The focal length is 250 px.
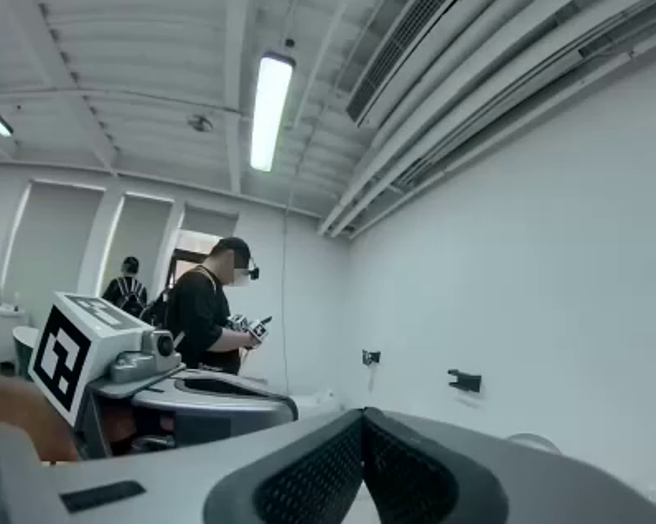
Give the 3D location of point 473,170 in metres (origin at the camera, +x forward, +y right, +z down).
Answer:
(1.438, 0.939, -0.627)

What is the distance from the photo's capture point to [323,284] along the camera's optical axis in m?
3.15

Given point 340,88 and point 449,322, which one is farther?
point 340,88

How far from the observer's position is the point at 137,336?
0.584 feet

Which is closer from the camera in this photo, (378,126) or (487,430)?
(487,430)

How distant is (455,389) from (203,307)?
4.468 feet

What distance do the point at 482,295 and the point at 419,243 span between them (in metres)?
0.78

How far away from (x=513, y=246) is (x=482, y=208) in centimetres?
36.1

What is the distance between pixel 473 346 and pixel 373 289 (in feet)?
4.53

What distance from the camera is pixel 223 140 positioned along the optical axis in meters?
2.23

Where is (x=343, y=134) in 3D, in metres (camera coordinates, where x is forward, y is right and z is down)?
(2.040, 0.112, -1.097)

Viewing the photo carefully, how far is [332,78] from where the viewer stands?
154.1 cm

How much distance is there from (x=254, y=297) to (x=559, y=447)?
2.95 metres

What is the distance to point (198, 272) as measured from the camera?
1.13 metres

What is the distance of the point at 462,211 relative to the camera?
4.860 ft

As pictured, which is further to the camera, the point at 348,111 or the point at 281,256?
the point at 281,256

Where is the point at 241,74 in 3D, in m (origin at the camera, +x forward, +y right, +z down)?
(1.507, -0.620, -1.279)

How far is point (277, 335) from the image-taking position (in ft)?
9.38

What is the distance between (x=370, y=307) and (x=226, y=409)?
2386mm

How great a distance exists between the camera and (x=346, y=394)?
8.157 feet

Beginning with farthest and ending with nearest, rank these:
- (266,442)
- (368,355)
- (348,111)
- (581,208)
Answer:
(368,355)
(348,111)
(581,208)
(266,442)

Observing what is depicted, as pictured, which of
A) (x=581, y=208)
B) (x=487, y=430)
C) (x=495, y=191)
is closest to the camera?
(x=581, y=208)

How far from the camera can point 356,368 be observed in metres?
2.41
